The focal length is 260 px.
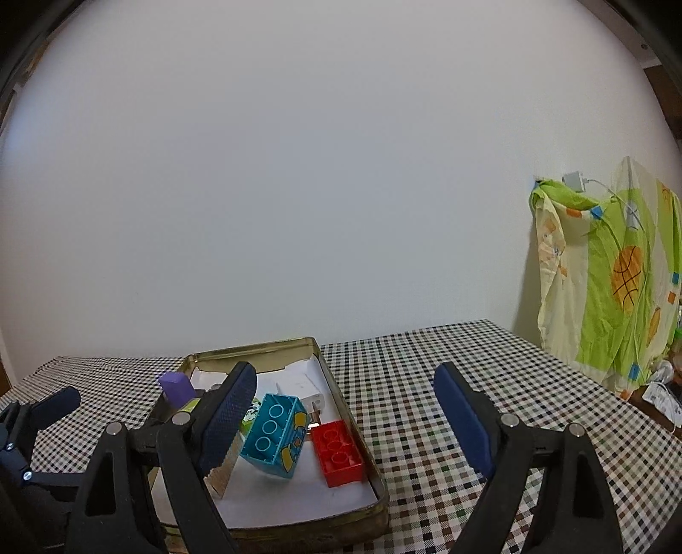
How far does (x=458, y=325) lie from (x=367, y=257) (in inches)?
9.17

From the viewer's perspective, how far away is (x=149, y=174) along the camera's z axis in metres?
0.397

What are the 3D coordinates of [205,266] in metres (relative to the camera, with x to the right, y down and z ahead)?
(-0.268, -0.037, 0.455)

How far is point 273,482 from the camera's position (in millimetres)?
171

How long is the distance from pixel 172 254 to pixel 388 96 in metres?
0.515

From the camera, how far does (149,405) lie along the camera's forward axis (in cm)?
31.0

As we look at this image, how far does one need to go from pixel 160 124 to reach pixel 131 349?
1.685 ft

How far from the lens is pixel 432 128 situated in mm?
419

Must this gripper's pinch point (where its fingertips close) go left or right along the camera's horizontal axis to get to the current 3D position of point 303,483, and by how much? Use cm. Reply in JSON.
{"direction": "left", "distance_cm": 3.6}

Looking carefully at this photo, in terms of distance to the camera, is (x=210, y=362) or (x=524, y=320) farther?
(x=524, y=320)

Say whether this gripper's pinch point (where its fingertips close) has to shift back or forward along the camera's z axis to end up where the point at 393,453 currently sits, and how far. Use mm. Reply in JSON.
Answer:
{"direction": "forward", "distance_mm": 81}

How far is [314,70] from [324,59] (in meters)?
0.035

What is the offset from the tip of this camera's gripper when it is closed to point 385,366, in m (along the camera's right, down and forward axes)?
(0.061, 0.086, 0.261)

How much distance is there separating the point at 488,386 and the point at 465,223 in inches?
12.29

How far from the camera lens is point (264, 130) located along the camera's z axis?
401mm

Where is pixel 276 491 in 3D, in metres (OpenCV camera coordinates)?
(-0.056, 0.167, 0.161)

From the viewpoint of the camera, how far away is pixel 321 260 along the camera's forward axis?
468 millimetres

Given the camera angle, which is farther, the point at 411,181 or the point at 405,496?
the point at 411,181

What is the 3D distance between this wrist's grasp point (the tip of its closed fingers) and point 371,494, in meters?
0.123

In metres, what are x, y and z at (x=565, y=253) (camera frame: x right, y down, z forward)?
(0.477, -0.070, 0.423)

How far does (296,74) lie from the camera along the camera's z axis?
371 mm

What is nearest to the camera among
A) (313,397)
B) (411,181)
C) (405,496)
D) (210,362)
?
(405,496)

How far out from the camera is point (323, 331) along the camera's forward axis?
49.7 centimetres

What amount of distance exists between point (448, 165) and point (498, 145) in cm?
14.6

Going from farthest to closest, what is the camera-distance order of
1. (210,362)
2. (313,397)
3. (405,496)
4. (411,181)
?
(411,181) → (210,362) → (313,397) → (405,496)

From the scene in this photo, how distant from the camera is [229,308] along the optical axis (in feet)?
1.559

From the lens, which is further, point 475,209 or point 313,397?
point 475,209
